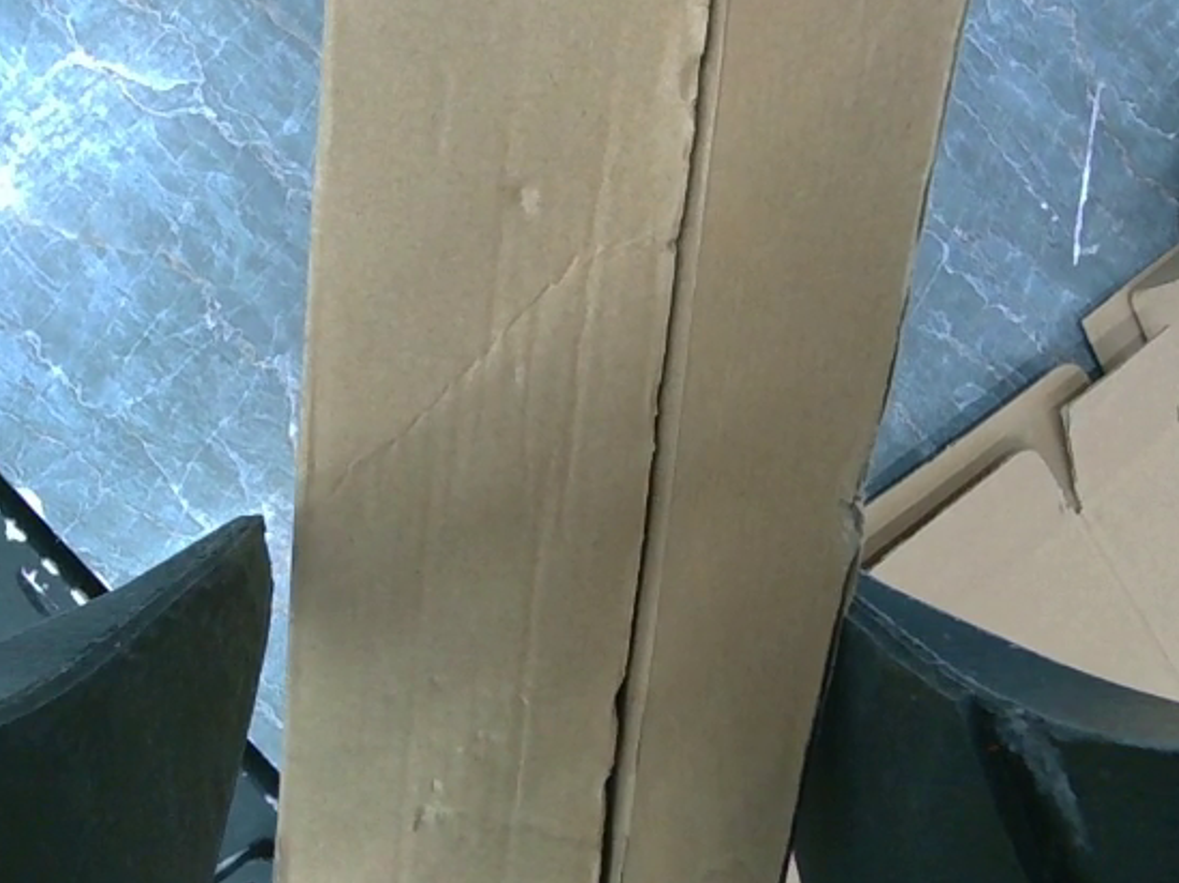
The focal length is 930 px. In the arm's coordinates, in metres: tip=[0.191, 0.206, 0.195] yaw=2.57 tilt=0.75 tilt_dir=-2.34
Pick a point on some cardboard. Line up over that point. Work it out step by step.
Cardboard: at (595, 370)
Spot straight below the gripper: (503, 532)
Gap right in the picture ≈ 0.003 m
Gap up in the picture ≈ 0.030 m
Picture right, in the arm's axes = (cos(yaw), sin(yaw)) = (cos(2.57), sin(2.57)) = (-0.841, 0.541)
Picture up, in the arm's axes = (-sin(yaw), cos(yaw)) = (-0.541, -0.841)
Move = gap right · picture right + gap up · picture up = 0.003 · (-0.841, 0.541) + 0.030 · (-0.541, -0.841) = (-0.019, -0.024) m
Target = tip + move = (0.191, 0.206) + (-0.019, -0.024) = (0.172, 0.182) m
Distance to move = √((-0.019)² + (-0.024)²) = 0.031 m
Already lined up (within 0.02 m)? 0.031 ≥ 0.02, so no
